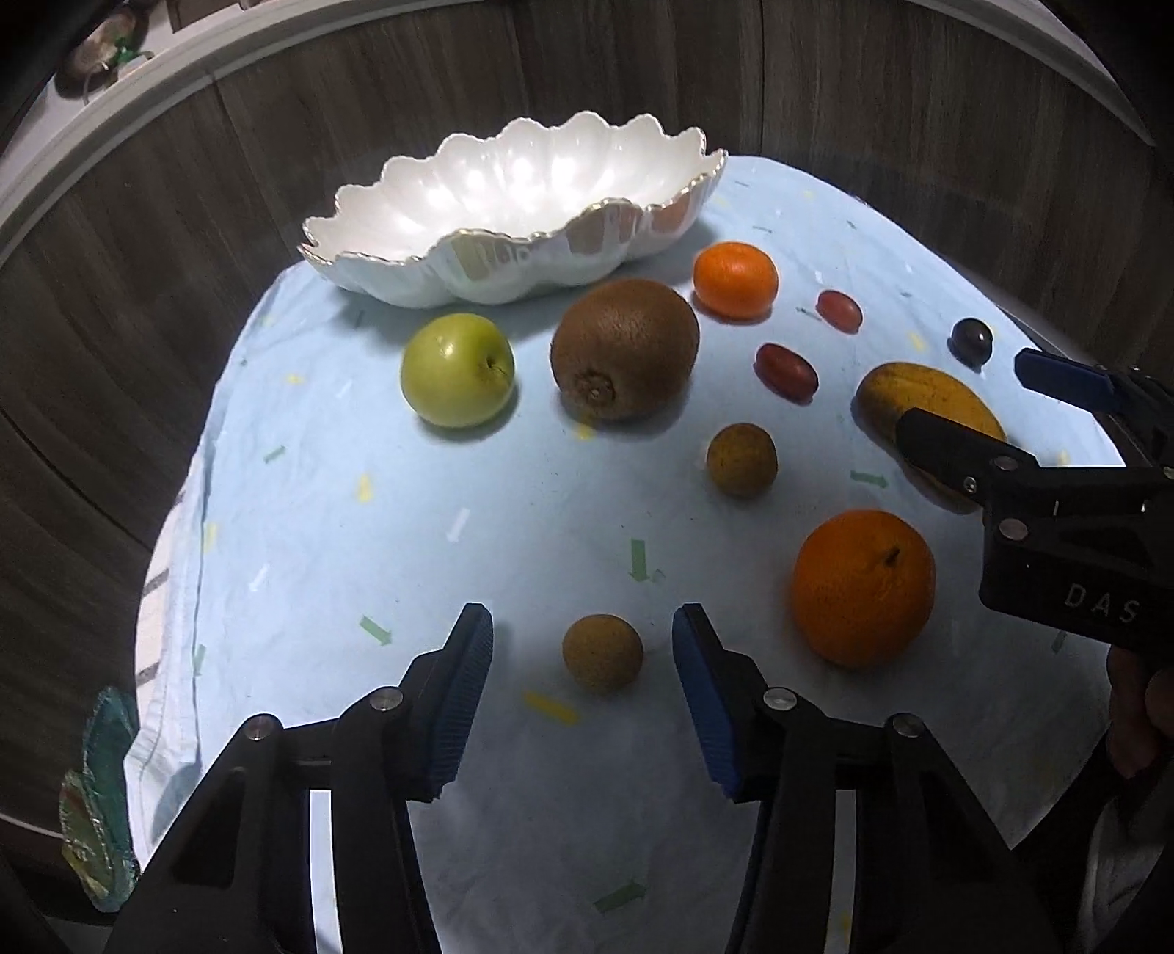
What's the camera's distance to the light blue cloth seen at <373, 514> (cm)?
Roughly 16.8 cm.
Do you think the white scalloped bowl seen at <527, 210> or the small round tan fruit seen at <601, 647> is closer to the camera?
The small round tan fruit is closer to the camera.
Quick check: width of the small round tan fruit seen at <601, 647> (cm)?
Probably around 2.0 cm.
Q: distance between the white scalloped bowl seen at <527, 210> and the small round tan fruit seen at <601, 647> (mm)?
Estimated: 345 mm.
